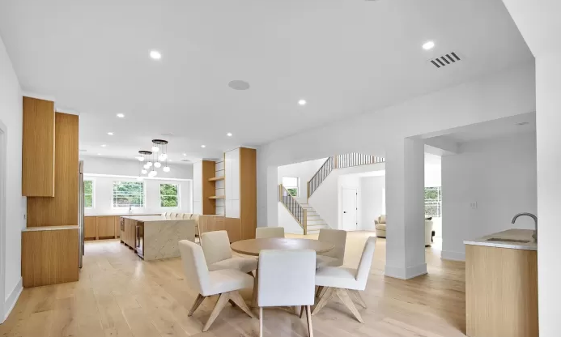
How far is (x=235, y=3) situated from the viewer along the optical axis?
2.39m

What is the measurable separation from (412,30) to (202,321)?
3382 millimetres

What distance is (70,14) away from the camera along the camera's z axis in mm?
2535

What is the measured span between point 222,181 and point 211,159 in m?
0.93

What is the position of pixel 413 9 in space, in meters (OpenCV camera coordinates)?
(1.04, -1.25, 2.47)

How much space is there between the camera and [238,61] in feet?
11.1

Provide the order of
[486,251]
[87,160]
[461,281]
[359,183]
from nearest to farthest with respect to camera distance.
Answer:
[486,251], [461,281], [87,160], [359,183]

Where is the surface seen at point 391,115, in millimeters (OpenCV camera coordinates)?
(1751, -836, 4969)

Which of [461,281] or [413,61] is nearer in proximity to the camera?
[413,61]

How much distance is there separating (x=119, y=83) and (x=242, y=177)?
474 cm

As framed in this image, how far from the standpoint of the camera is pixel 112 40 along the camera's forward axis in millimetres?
2923

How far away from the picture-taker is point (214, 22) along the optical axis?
2648 millimetres

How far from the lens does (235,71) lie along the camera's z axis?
3.67 meters

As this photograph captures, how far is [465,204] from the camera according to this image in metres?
6.25

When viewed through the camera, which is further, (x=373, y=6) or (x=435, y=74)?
(x=435, y=74)

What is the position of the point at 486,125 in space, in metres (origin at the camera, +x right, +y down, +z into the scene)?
(2.62, -0.55, 4.00)

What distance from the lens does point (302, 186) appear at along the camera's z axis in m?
13.4

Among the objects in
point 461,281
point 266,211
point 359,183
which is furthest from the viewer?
point 359,183

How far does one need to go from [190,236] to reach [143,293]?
2907 mm

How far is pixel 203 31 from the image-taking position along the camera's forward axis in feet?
9.13

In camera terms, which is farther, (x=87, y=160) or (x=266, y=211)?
(x=87, y=160)

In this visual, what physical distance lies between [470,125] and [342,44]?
7.18 ft

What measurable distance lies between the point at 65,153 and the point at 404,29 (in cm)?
518
